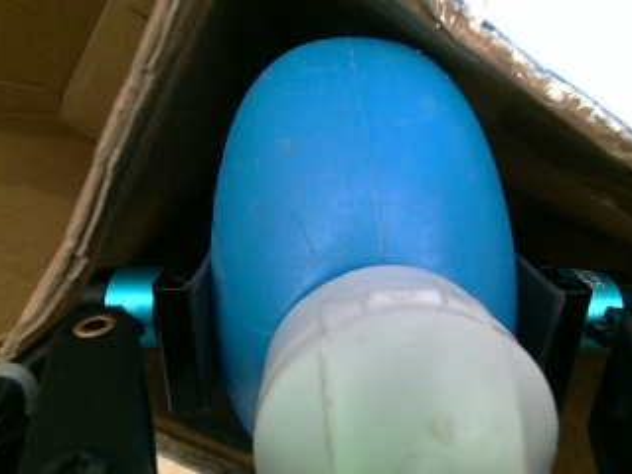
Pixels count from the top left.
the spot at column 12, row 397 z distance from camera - 65 millimeters
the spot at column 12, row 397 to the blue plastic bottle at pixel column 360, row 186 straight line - 65 millimeters
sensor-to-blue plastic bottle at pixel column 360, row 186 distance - 76 millimeters
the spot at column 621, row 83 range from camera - 220 millimeters
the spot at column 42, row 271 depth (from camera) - 113 millimeters
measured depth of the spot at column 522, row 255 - 94 millimeters
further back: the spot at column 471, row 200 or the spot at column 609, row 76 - The spot at column 609, row 76
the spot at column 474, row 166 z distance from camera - 82 millimeters
